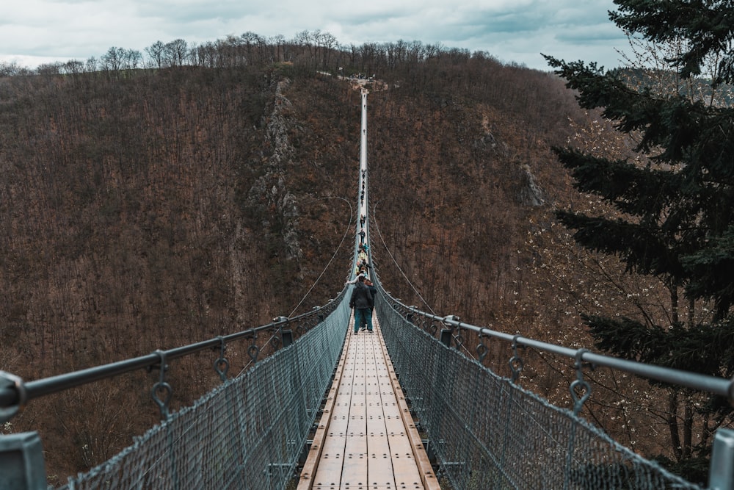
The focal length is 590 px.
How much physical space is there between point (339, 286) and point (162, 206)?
61.6ft

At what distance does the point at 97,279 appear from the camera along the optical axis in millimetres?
45656

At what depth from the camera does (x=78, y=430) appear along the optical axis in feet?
91.0

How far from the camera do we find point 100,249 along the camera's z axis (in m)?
47.7

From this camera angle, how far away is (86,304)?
145ft

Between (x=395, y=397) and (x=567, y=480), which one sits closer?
(x=567, y=480)

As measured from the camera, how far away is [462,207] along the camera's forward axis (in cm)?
5172

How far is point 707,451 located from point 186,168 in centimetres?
5342

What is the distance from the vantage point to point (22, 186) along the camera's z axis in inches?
2085

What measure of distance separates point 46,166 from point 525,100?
165 feet

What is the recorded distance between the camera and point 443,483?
4.38 m

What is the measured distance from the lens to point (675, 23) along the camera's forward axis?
5512 mm

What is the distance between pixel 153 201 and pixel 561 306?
4234cm

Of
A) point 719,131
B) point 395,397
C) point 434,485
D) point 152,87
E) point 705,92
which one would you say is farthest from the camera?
point 152,87

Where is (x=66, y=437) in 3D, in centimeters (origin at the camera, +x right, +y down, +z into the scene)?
(-1449, 927, 2859)

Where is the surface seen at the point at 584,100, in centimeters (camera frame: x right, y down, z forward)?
(212, -141, 579)

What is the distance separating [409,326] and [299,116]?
174 feet

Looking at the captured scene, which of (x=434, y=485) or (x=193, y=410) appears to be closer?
(x=193, y=410)

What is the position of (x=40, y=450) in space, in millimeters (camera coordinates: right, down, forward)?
(-632, 398, 1148)

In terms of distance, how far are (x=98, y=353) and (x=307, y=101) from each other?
3239 centimetres

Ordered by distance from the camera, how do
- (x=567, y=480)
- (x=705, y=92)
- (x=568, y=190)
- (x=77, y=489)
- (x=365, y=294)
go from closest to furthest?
1. (x=77, y=489)
2. (x=567, y=480)
3. (x=705, y=92)
4. (x=365, y=294)
5. (x=568, y=190)

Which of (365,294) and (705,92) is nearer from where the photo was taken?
(705,92)

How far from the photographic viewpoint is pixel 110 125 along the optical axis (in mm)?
59469
